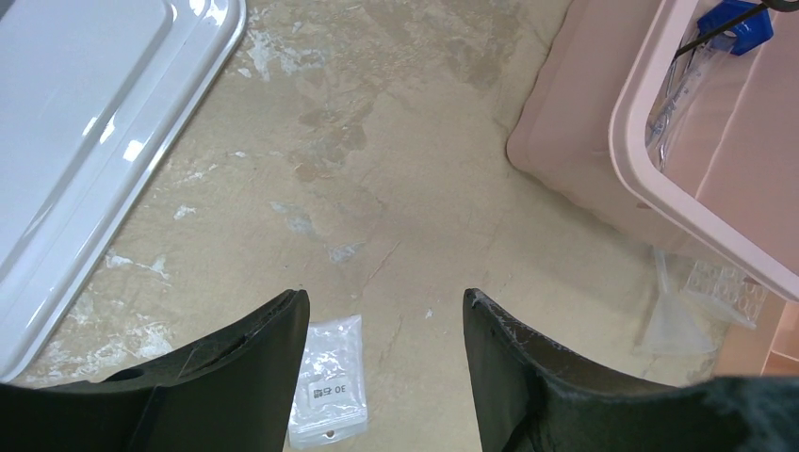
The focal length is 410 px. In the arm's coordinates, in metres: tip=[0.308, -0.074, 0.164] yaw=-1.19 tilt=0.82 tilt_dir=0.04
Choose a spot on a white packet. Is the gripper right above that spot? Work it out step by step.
White packet: pixel (328, 418)
Going straight down, the gripper lands at: (321, 250)
Offset right in the picture ~ 0.005 m
Offset up in the picture ~ -0.127 m
Picture right, in the arm's axes = (cos(yaw), sin(yaw)) = (cos(-1.19), sin(-1.19)) = (0.372, -0.928)
Picture up, in the arm's axes = (-sin(yaw), cos(yaw)) = (0.928, 0.372)
Move = offset right * picture right + offset up * picture up = 0.005 * (0.372, -0.928) + (-0.127) * (0.928, 0.372) = (-0.116, -0.052) m
Goal = tip + move = (0.308, -0.074) + (-0.116, -0.052) = (0.192, -0.126) m
Length of the move = sqrt((-0.116)**2 + (-0.052)**2) = 0.127 m
Lined up (within 0.02 m)? 0.127 >= 0.02, so no
